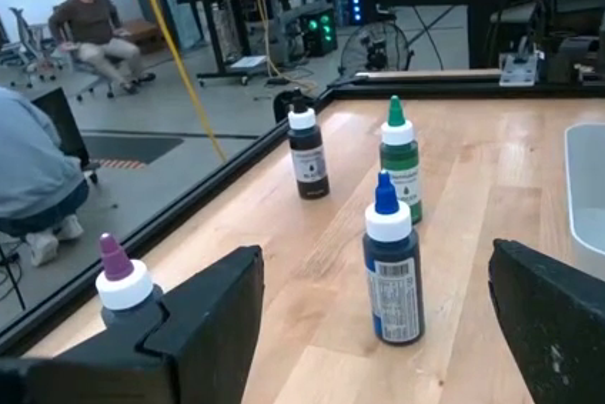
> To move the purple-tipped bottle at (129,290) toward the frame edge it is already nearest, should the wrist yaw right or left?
right
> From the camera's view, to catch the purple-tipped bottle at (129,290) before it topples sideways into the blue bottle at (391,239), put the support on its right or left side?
right
